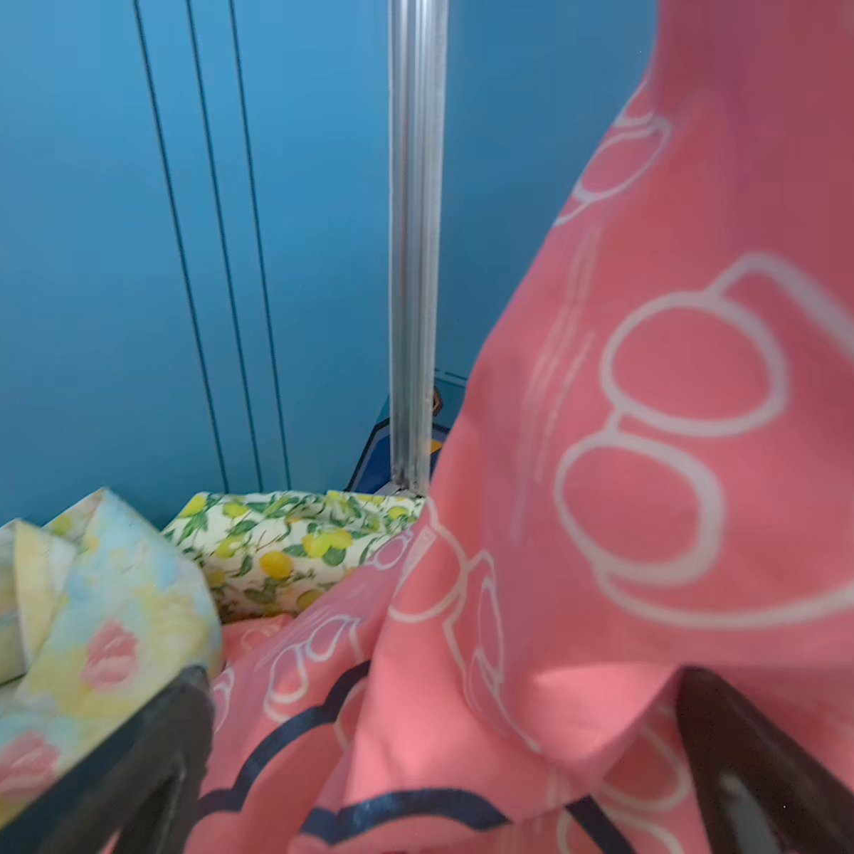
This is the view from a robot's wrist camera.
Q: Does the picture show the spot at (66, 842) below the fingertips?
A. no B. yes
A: B
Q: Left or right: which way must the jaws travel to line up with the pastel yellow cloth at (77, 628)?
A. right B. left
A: B
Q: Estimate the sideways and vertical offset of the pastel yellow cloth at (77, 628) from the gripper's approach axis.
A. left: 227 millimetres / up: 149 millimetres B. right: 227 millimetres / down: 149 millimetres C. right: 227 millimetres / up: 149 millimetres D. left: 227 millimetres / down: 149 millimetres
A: D
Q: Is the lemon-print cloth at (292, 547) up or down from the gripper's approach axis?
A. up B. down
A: B
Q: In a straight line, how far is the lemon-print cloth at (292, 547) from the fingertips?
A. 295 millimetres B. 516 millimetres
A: A
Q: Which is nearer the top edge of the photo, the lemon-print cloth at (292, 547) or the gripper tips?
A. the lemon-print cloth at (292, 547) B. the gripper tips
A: A
